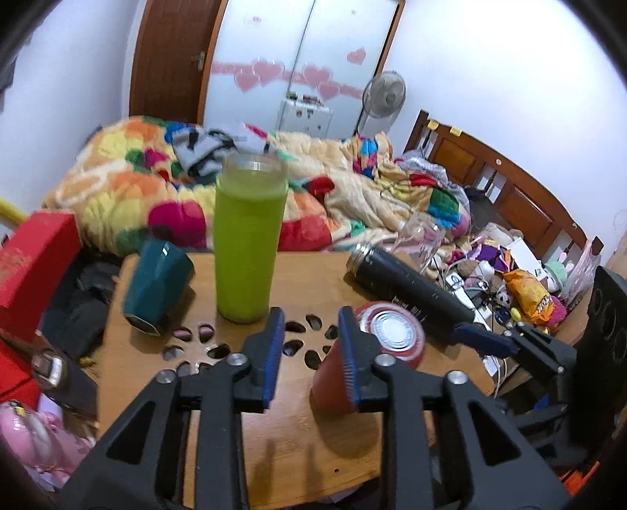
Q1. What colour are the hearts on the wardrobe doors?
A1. Pink

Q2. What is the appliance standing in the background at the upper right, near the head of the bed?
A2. An electric fan

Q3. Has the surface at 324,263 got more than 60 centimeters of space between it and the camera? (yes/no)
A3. no

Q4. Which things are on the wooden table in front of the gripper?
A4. A teal cup, a tall container of green liquid, a black bottle lying down, and a red cylindrical container

